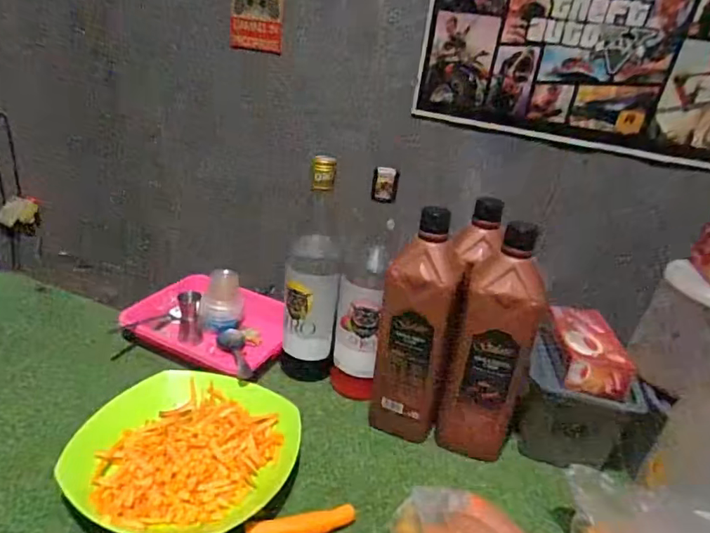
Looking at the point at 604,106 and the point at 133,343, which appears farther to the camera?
the point at 604,106

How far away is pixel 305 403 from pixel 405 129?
4.087 feet

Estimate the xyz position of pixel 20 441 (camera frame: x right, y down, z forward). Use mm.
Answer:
(-355, 187, 522)

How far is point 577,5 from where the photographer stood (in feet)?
4.63

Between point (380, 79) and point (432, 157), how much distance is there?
0.30 meters

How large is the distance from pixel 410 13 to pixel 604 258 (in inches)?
37.53

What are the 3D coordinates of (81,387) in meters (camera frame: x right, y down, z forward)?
(-0.338, 0.149, 0.611)

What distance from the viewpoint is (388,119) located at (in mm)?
1680

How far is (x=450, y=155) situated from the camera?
1716 millimetres

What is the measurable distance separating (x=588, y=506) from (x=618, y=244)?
4.362ft

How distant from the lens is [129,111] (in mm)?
1660

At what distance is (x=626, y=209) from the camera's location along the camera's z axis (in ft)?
5.21

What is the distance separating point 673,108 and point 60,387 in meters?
1.54

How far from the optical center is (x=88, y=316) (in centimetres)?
74.7

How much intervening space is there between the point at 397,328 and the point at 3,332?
562 mm

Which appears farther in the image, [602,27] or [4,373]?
[602,27]

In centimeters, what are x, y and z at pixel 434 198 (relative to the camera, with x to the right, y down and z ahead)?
(26.6, -23.0, 177.3)

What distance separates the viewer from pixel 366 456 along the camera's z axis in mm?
565

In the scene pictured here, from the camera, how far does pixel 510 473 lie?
0.57 m

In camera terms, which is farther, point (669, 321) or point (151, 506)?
point (669, 321)

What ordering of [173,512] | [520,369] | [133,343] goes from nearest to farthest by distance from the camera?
[173,512] < [520,369] < [133,343]

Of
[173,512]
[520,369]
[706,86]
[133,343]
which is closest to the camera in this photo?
[173,512]

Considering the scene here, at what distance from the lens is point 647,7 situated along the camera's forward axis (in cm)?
136.8
